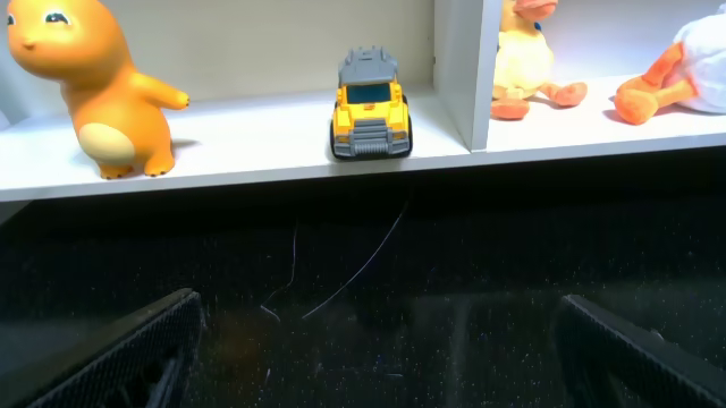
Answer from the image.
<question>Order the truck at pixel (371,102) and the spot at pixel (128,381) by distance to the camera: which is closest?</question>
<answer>the spot at pixel (128,381)</answer>
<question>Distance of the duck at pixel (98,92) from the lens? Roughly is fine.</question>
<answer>27cm</answer>
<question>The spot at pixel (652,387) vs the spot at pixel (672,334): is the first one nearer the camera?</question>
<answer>yep</answer>
